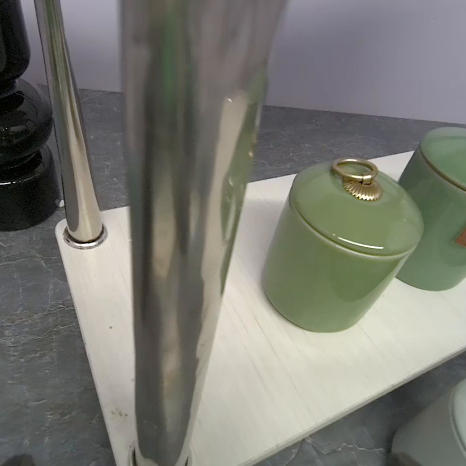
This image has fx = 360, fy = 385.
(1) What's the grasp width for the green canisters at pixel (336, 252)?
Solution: ~0.070 meters
